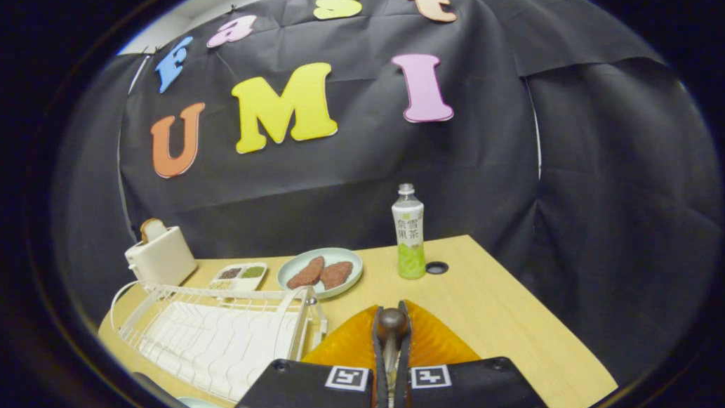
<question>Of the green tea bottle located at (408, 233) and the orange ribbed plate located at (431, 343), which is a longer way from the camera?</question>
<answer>Probably the green tea bottle.</answer>
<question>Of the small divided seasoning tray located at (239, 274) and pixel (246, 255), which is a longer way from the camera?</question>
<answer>Probably pixel (246, 255).</answer>
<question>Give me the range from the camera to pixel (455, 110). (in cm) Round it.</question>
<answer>About 64 cm from the camera.</answer>
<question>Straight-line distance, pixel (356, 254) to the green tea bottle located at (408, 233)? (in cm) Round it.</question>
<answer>18 cm</answer>
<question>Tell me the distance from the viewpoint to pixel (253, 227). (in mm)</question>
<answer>Estimated at 716 mm.</answer>
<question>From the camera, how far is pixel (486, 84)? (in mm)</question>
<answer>Looks like 606 mm.</answer>
